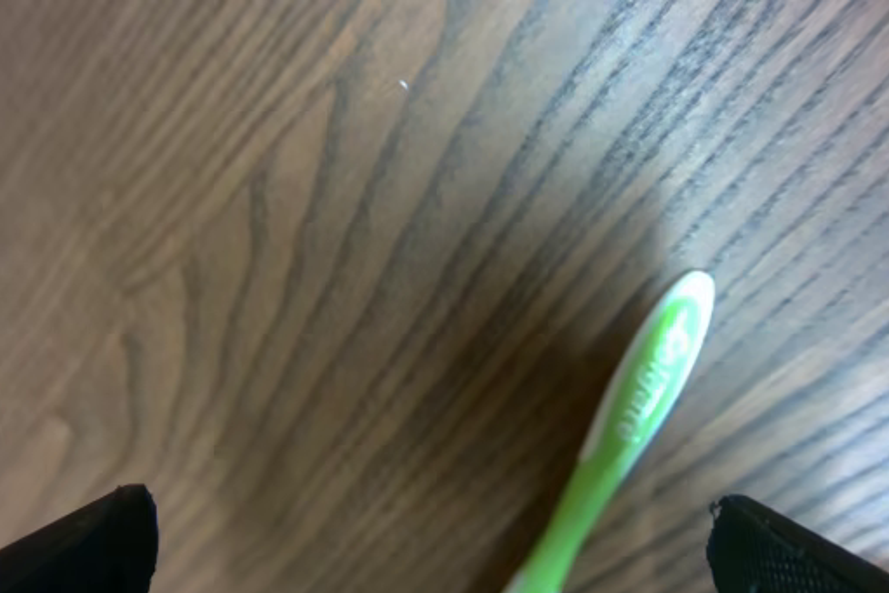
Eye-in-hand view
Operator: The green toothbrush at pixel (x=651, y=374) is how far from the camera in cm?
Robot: approx. 12.7 cm
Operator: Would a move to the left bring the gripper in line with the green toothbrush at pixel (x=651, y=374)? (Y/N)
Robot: N
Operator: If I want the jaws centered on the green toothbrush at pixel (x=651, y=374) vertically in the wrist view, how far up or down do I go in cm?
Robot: 0.4 cm up
